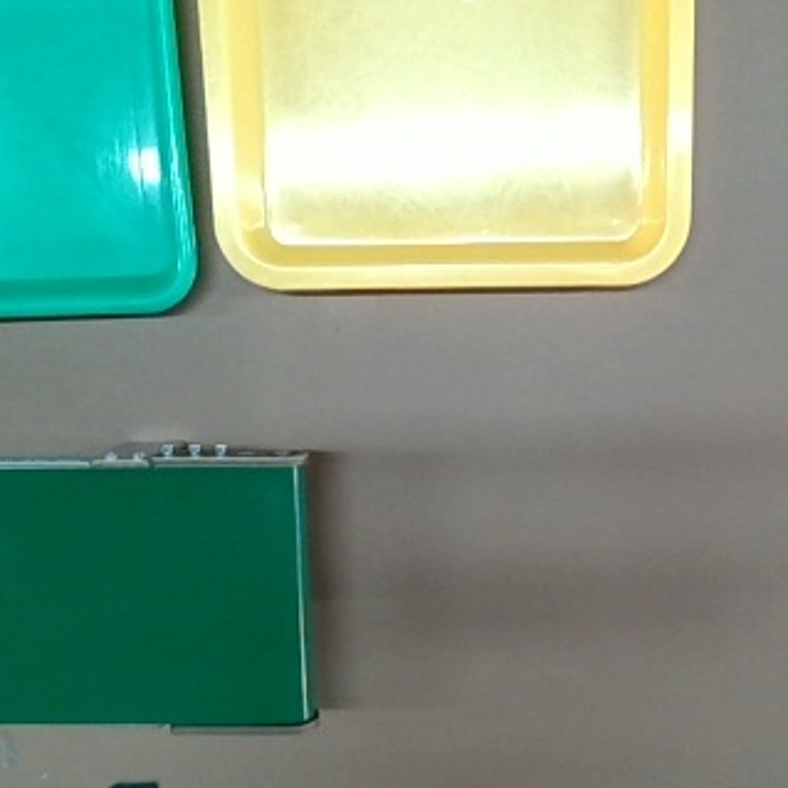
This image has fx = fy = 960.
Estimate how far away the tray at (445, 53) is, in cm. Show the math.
Real size ≈ 26.5 cm
Edge pixels: (206, 80), (690, 80)
Apparent size = 690 - 206 = 484 px
Distance = focal length · real size / apparent size = 960 · 26.5 / 484 = 52.6 cm
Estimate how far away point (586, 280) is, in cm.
54.0
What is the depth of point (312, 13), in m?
0.531
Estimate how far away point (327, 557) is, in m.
0.592
